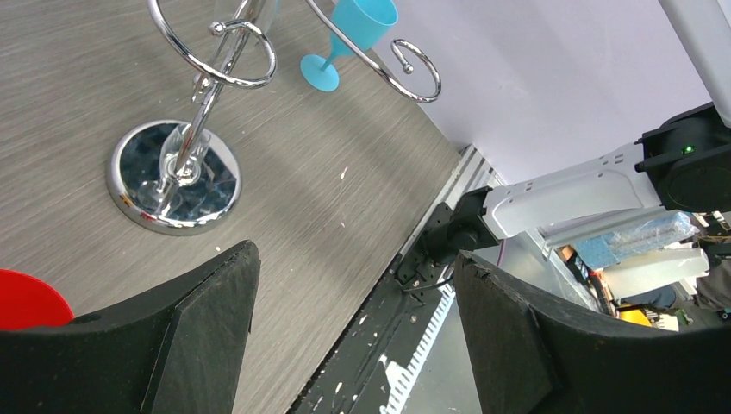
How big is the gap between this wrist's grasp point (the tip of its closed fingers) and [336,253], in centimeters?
39.7

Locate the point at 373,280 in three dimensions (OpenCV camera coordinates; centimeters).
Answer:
(1.2, 10.9, 56.0)

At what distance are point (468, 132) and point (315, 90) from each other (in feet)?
1.231

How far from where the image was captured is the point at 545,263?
2.747ft

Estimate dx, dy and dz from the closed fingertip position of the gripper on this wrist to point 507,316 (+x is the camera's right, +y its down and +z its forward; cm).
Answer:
(3.9, 0.9, -5.6)

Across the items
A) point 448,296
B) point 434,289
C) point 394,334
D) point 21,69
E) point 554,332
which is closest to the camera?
point 554,332

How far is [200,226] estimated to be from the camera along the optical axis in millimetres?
433

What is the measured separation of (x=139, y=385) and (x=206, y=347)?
1.14 inches

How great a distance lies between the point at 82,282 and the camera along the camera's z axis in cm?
36.3

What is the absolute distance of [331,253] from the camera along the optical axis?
21.12 inches

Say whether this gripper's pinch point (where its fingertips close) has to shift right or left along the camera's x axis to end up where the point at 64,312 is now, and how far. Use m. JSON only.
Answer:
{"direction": "left", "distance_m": 0.181}

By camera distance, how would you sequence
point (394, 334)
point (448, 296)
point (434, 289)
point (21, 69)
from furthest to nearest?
point (448, 296), point (434, 289), point (394, 334), point (21, 69)

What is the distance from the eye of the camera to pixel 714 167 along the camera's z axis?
0.329 metres

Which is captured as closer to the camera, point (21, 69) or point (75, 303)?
point (75, 303)

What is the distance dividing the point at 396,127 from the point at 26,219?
0.560m

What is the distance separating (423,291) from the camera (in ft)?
1.955

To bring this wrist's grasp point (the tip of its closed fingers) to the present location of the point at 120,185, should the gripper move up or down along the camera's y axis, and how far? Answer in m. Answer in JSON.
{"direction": "up", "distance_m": 0.043}

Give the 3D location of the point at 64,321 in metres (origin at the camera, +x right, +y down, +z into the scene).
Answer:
(-0.186, 0.070, 0.228)

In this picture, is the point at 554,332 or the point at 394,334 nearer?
the point at 554,332

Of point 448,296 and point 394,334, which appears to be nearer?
point 394,334

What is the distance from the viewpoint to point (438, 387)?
55.1 centimetres

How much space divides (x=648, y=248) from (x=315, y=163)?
0.754m

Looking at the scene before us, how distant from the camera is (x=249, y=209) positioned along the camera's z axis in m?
0.490

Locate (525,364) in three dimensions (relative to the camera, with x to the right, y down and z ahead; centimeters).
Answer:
(3.6, 3.5, 8.4)

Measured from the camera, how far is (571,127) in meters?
0.724

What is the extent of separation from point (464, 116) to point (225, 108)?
0.510 m

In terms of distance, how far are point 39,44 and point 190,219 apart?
0.261 metres
